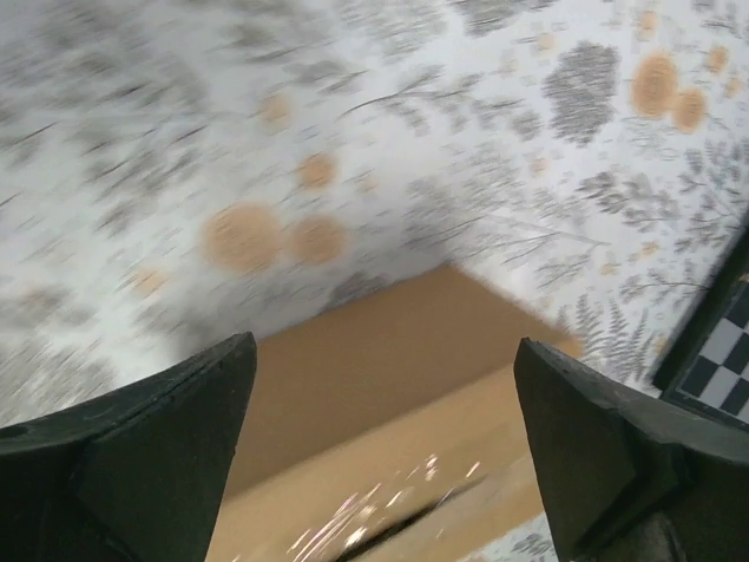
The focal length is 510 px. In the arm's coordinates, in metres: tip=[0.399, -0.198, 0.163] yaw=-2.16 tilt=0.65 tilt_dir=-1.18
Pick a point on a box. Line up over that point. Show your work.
Box: pixel (381, 439)
Where the gripper would land: (278, 237)
Gap right in the image ≈ 0.013 m
Gap up in the image ≈ -0.055 m
Image right, in the arm's axes = (cos(yaw), sin(yaw)) = (cos(-2.16), sin(-2.16)) = (-0.556, -0.831)
Image up, in the arm's axes = (-sin(yaw), cos(yaw)) = (0.831, -0.556)
Move = gap right × image right + gap up × image up = 0.013 × (-0.556, -0.831) + (-0.055) × (0.831, -0.556) = (-0.053, 0.020) m
Goal = tip + move = (0.399, -0.198) + (-0.053, 0.020) = (0.346, -0.178) m
Distance to move = √((-0.053)² + 0.020²) = 0.057 m
Lined up already (within 0.02 m)? 0.057 ≥ 0.02, so no
